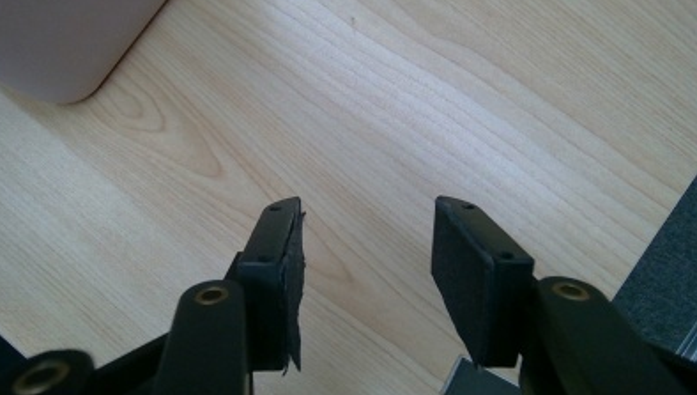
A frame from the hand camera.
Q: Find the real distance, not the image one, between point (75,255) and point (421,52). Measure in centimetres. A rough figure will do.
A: Just about 19 cm.
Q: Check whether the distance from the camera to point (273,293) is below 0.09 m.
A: Yes.
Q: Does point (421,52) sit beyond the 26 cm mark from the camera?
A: No.
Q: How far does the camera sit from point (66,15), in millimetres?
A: Maybe 148 mm.
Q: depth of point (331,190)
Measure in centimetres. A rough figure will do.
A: About 18 cm from the camera.
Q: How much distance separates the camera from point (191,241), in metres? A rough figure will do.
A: It's about 0.17 m away.
